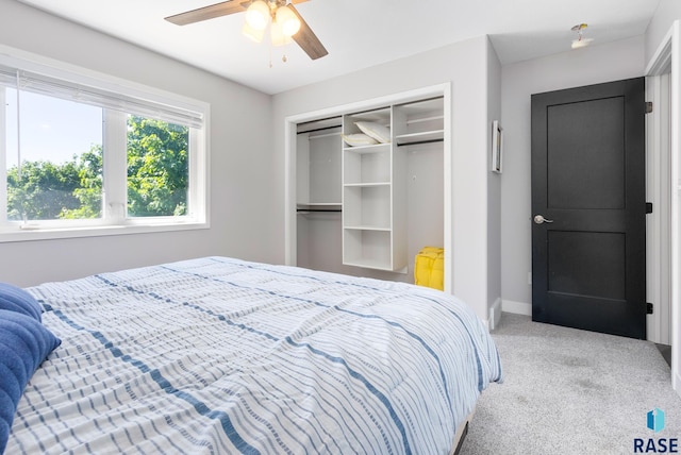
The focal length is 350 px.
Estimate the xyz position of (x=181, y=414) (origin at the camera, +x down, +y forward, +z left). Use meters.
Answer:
(0.34, 0.63, 0.29)

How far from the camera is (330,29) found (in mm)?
2615

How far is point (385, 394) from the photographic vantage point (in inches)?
30.8

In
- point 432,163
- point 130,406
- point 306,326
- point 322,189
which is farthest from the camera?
point 322,189

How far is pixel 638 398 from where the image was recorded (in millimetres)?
1853

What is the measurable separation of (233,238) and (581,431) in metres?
3.15

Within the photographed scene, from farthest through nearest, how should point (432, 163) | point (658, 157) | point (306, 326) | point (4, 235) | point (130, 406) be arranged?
point (432, 163) → point (658, 157) → point (4, 235) → point (306, 326) → point (130, 406)

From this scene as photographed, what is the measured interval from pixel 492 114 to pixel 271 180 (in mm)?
2403

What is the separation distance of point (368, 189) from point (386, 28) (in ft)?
5.52

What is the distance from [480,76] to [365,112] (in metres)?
1.15

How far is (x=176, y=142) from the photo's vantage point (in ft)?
10.6

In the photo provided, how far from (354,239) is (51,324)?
2965 millimetres

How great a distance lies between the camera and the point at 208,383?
0.76 m

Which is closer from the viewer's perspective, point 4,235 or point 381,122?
point 4,235

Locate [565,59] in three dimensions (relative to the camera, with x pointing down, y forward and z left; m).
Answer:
(-1.49, 3.06, -1.99)

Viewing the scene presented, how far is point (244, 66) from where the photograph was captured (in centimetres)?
326

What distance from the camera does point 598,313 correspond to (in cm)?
286

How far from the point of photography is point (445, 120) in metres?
2.91

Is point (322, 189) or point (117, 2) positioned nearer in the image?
point (117, 2)

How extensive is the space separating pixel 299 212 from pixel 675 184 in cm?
344

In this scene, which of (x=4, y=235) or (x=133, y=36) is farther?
(x=133, y=36)

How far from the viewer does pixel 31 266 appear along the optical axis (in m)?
2.31

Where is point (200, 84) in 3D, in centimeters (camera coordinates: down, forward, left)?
(-137, 331, 133)
